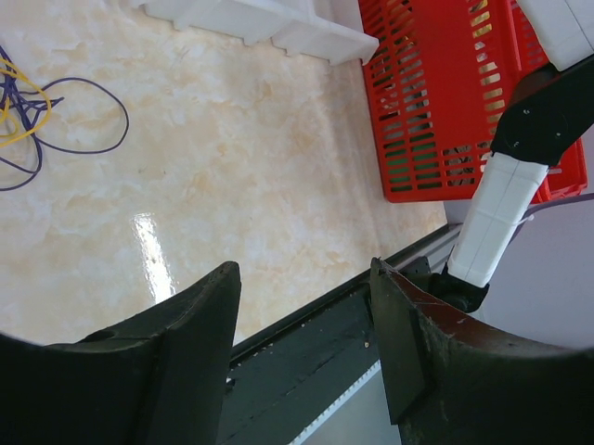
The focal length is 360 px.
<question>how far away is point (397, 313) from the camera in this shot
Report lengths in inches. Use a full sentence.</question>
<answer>The depth of point (397, 313) is 4.0 in.</answer>
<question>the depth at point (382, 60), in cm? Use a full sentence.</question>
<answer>The camera is separated from point (382, 60) by 57.8 cm.</answer>
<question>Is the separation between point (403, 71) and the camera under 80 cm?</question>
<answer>yes</answer>
